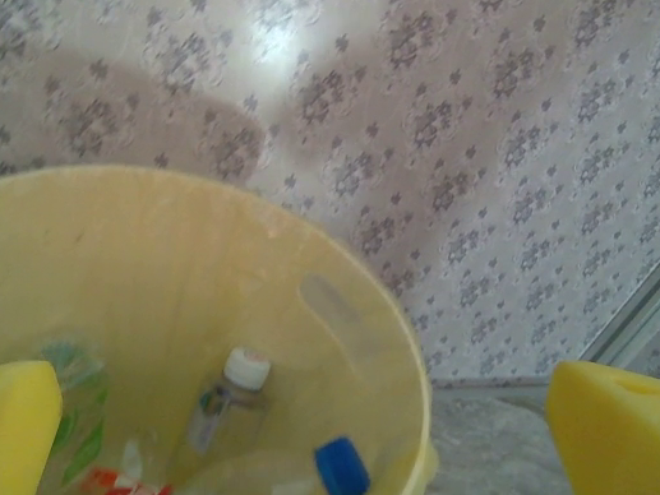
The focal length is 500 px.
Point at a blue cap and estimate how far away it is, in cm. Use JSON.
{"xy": [341, 468], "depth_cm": 24.2}
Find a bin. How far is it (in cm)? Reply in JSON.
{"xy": [170, 268], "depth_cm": 37.8}
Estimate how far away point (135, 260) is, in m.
0.37
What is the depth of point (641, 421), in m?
0.07
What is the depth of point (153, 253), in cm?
36.9
